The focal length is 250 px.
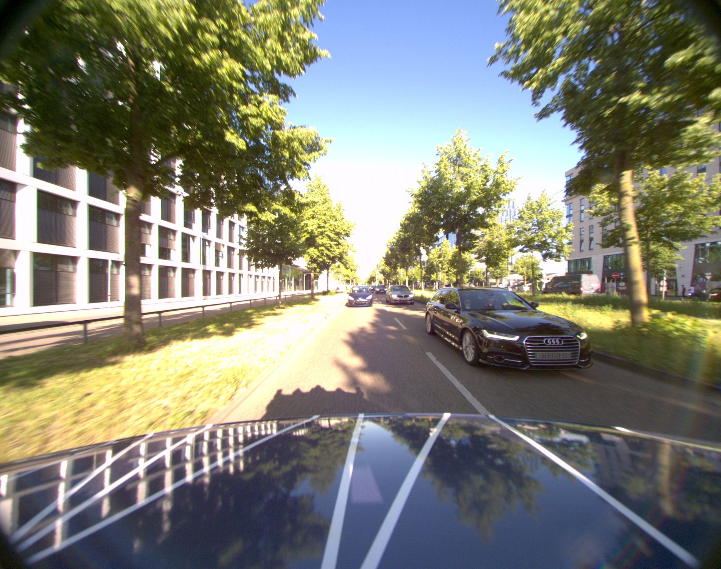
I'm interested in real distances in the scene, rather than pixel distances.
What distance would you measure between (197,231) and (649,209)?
35.2 meters

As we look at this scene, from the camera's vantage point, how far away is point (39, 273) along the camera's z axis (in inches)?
541

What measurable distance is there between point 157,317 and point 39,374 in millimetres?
4905

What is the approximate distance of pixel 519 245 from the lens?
26.6 metres

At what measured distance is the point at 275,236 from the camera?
47.3 feet

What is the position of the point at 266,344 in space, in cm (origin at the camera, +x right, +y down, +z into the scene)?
(-262, 157, 699)

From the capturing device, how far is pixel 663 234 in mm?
14835

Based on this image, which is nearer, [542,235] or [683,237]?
[683,237]

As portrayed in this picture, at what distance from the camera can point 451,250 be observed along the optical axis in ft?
174

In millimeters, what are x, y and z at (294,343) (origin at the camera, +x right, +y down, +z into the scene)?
(-1855, 1536, 6934)

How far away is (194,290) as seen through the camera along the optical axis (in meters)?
26.2

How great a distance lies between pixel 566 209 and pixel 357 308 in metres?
22.1

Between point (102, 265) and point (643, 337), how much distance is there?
86.2 ft

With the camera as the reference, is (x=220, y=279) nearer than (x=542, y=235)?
No

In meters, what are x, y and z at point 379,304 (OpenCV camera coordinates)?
(1.42, 1.37, 20.11)

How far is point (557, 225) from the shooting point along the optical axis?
24.2 meters

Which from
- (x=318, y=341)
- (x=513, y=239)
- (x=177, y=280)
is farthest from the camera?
(x=513, y=239)

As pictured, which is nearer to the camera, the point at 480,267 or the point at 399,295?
the point at 399,295

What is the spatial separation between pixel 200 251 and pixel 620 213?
31.2m

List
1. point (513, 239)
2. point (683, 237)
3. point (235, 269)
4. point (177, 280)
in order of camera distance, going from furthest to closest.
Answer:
point (235, 269) → point (513, 239) → point (177, 280) → point (683, 237)

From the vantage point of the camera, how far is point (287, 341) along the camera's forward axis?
23.6ft

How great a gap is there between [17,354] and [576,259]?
67839 millimetres

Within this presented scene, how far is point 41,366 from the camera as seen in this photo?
16.7 ft
